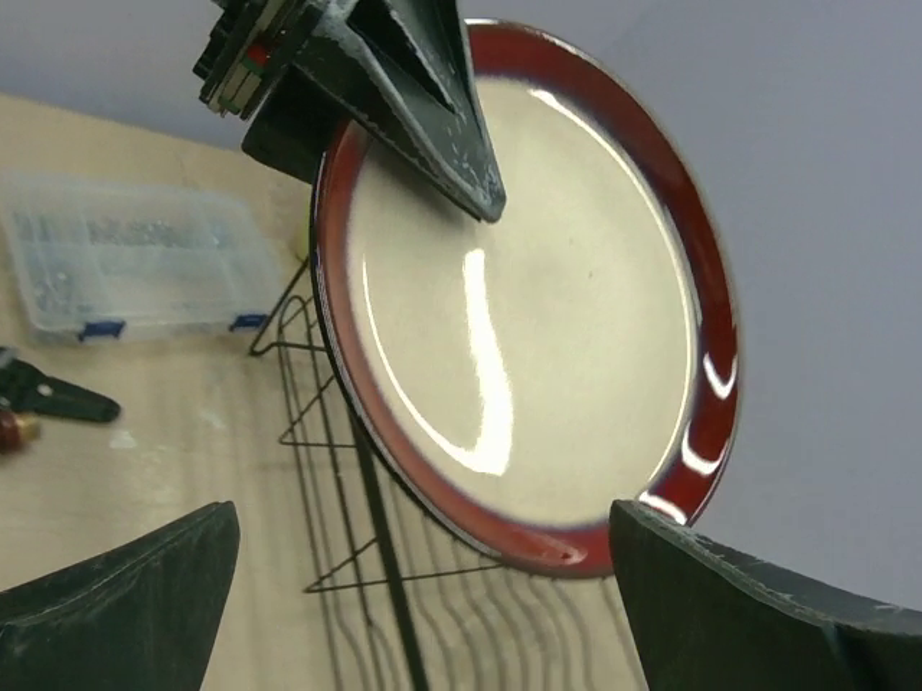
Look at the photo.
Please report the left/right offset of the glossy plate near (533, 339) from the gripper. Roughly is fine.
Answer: From here, 4 centimeters right.
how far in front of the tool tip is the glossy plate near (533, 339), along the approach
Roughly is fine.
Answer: I'd say 9 centimeters.
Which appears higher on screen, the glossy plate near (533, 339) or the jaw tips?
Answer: In the image, the glossy plate near (533, 339) appears higher than the jaw tips.
